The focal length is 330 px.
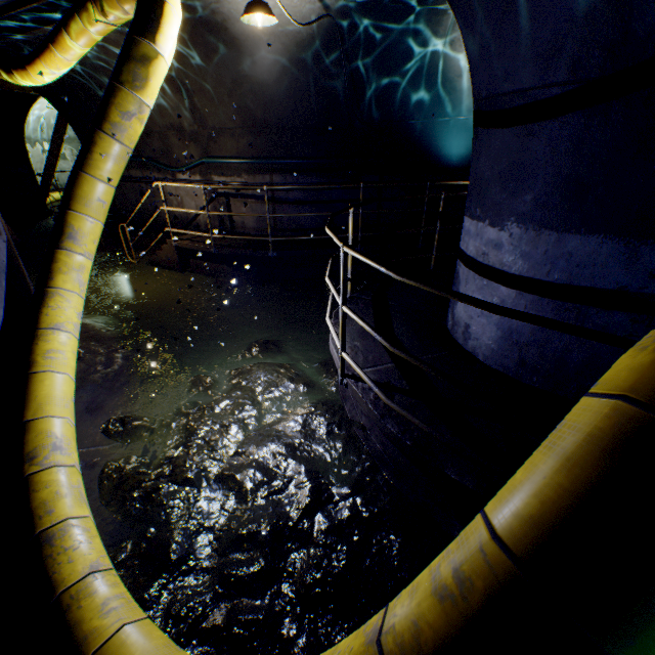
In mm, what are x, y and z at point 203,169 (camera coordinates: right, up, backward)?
(-3035, 3859, -7992)

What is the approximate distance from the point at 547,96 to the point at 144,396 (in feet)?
15.8

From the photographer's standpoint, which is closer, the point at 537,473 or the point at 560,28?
the point at 537,473

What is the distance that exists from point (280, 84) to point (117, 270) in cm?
623

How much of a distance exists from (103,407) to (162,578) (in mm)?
2220

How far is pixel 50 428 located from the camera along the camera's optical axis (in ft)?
8.69

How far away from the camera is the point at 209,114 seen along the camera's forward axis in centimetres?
703

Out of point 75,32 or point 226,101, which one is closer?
point 75,32

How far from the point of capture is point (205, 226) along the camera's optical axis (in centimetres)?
884

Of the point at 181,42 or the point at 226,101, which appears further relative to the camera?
the point at 226,101

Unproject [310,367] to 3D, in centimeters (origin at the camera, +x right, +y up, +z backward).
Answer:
(-24, -57, -464)

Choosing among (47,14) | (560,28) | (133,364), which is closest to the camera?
(560,28)

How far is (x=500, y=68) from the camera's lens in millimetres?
2389

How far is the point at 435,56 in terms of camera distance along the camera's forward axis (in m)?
6.16

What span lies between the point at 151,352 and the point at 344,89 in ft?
19.9

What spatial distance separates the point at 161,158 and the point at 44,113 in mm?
12310

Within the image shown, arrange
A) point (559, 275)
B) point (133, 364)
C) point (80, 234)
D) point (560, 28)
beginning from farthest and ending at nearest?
point (133, 364), point (80, 234), point (559, 275), point (560, 28)

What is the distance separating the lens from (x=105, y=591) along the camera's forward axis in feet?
6.30

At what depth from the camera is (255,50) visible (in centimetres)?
568

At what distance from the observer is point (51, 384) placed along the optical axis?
2.88 m

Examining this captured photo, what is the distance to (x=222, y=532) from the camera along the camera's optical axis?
2623mm

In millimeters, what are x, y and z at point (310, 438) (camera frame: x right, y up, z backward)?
(-173, -1135, -3348)

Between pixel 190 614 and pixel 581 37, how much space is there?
4.27m
